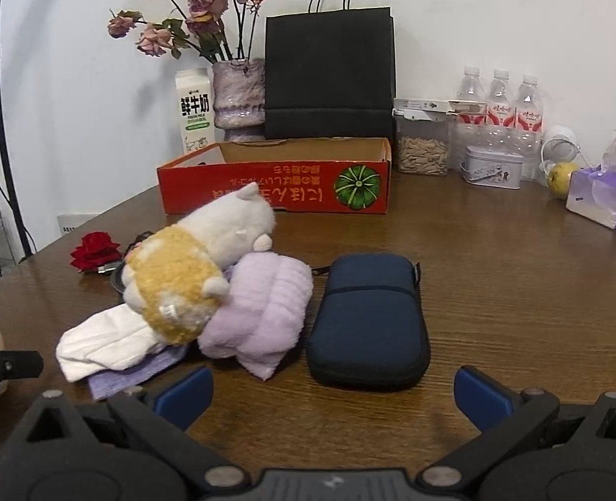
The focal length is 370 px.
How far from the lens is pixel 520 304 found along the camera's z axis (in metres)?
0.27

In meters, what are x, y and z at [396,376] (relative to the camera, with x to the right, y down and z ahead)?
(0.048, 0.068, 0.189)

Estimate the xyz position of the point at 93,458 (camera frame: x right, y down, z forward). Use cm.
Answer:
(-4.1, 3.7, 5.2)

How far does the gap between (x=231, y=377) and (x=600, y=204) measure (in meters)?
0.56

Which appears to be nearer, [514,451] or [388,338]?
[514,451]

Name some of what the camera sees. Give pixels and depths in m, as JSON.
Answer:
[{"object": "navy pouch", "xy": [369, 322], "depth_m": 0.219}]

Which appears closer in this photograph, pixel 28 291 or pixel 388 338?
pixel 388 338

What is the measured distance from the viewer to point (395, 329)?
0.21 m

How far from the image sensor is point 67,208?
1.18 meters

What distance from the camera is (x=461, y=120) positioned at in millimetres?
648

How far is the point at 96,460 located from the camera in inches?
2.05

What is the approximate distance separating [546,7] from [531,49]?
11.2 cm

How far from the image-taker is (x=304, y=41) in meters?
0.63

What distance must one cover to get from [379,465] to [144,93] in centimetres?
104.5

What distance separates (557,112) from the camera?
61.4cm

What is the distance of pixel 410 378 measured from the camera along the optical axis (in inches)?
7.49

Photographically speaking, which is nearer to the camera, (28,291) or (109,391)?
(109,391)

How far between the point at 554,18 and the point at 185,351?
86.1 cm
